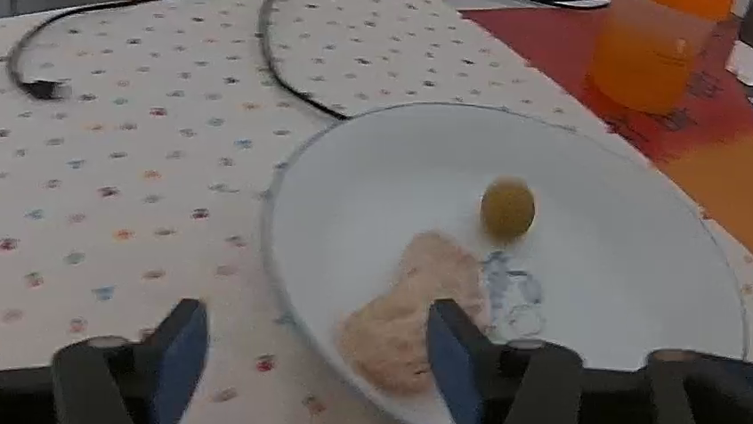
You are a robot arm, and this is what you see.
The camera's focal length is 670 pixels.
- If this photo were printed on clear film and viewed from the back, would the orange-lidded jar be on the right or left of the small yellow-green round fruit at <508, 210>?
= left
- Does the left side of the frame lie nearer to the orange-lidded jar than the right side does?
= no
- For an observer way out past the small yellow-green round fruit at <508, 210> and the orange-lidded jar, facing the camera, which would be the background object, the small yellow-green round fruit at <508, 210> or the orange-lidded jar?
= the small yellow-green round fruit
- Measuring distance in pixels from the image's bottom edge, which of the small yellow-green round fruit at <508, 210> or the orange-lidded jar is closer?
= the small yellow-green round fruit
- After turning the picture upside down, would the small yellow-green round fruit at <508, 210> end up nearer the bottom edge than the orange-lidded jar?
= no
